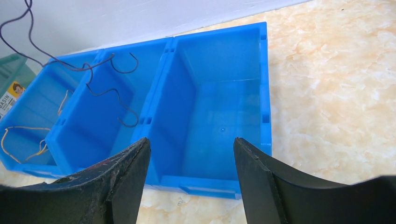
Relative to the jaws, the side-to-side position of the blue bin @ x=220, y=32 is 4.0 cm right.
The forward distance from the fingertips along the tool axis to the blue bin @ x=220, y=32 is 22.3 cm.
